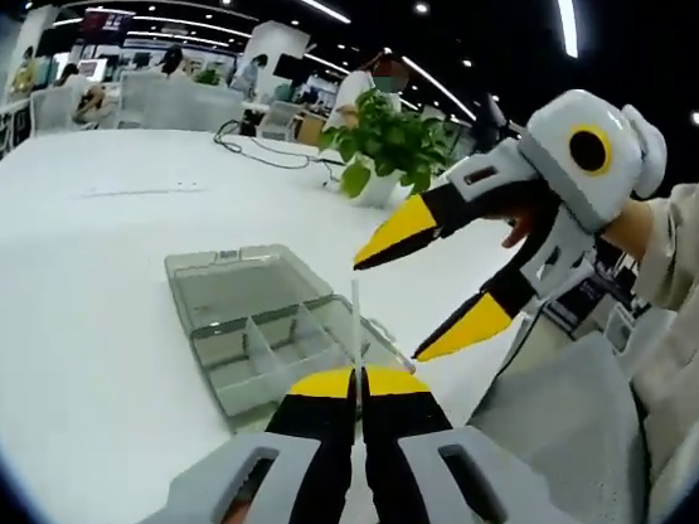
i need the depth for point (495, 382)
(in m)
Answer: I'd estimate 0.301m.
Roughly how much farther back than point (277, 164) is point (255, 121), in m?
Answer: 1.889m farther.
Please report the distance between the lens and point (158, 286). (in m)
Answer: Its depth is about 0.242m.
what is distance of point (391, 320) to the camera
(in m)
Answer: Approximately 0.348m.
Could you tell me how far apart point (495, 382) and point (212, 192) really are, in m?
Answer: About 0.595m apart.
